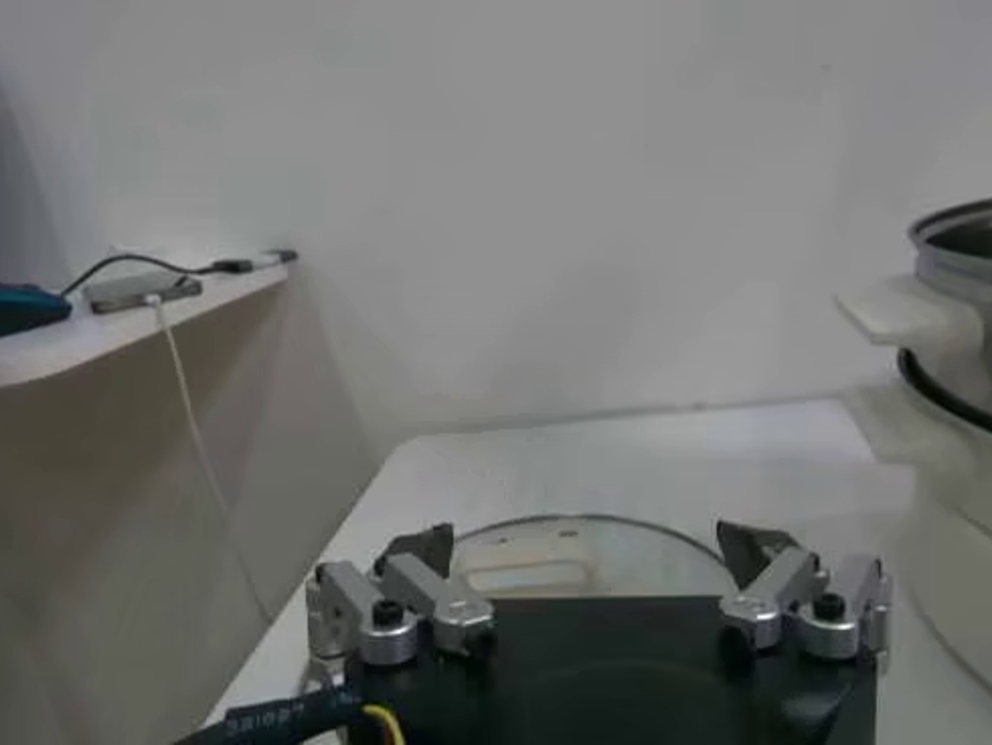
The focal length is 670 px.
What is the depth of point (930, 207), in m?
0.635
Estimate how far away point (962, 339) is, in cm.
28.7
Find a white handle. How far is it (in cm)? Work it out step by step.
Location: (899, 314)
Endpoints: (843, 312), (976, 312)
Size in the image = 976 - 843 = 133 px
Actual size ~ 5.9 cm
Distance = focal length * actual size / size in the image = 670 * 5.9 / 133 = 29.7 cm
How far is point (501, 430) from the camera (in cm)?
74.5
